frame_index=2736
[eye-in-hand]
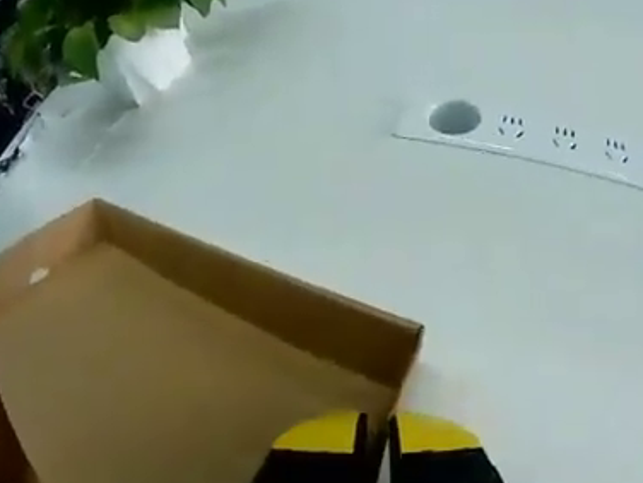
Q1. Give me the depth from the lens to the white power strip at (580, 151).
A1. 202 millimetres

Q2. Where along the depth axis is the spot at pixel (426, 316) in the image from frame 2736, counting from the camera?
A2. 182 millimetres

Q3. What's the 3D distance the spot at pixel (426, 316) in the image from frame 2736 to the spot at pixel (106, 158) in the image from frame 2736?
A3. 461 millimetres

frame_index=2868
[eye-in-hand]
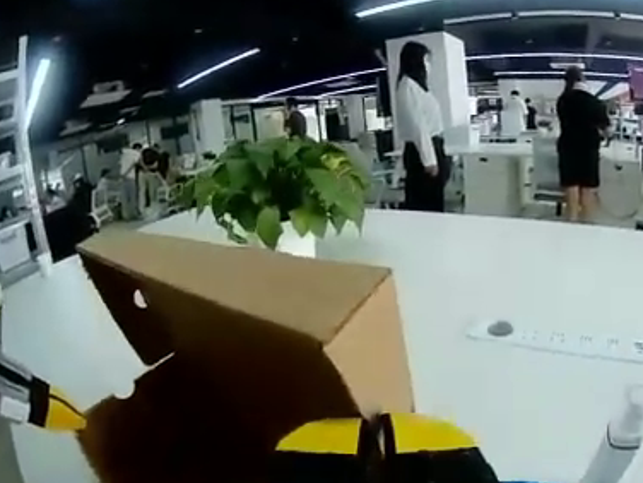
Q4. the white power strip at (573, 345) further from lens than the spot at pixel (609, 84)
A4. No

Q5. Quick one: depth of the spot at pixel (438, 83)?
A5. 4908 millimetres

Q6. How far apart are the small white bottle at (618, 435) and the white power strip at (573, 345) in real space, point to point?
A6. 257 millimetres

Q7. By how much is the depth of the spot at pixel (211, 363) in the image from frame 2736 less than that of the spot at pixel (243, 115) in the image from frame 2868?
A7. 5577 millimetres

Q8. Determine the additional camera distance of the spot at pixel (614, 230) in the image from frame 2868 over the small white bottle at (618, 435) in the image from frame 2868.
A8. 564 millimetres

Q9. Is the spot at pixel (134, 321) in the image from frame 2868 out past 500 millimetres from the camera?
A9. No

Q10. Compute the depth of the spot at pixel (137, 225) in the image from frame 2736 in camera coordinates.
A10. 231 millimetres

